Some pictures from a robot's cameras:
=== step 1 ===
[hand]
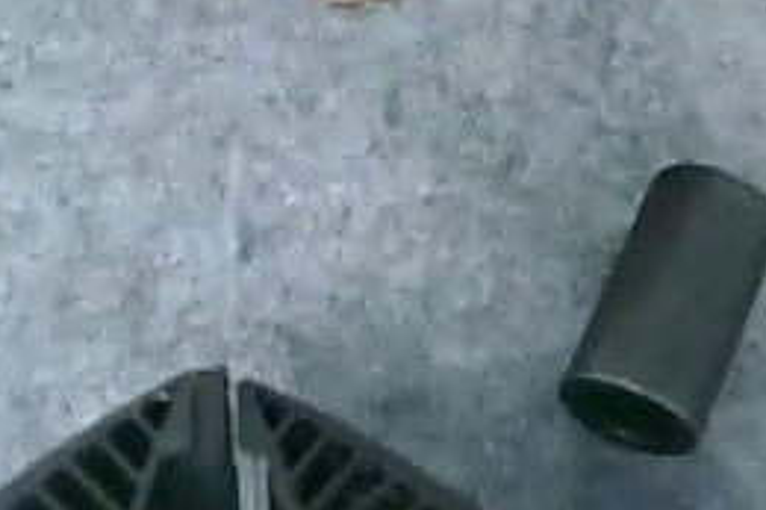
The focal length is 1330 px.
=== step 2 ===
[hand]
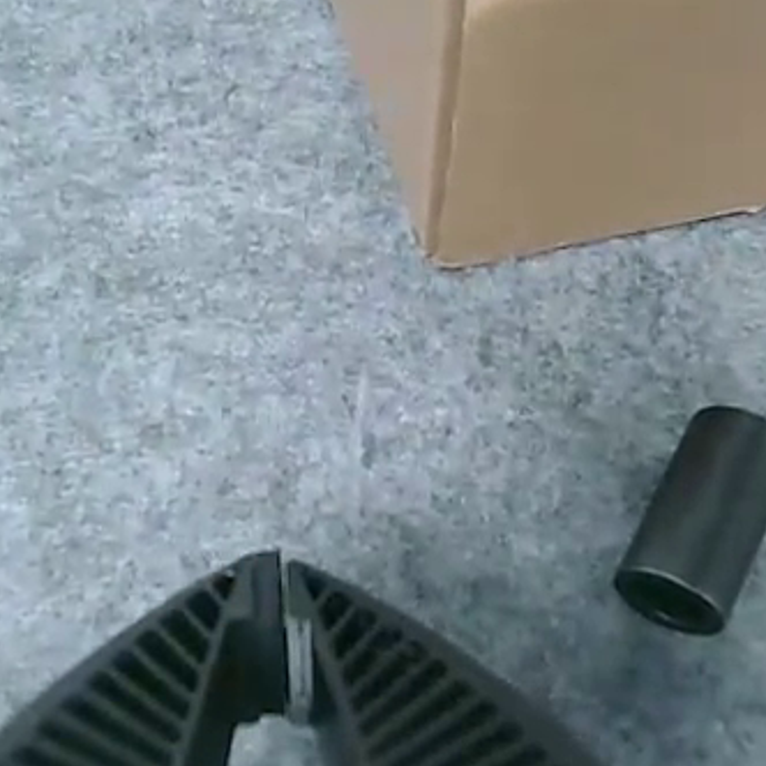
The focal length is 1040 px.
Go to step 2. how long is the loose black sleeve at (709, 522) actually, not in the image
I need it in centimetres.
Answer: 3.7 centimetres
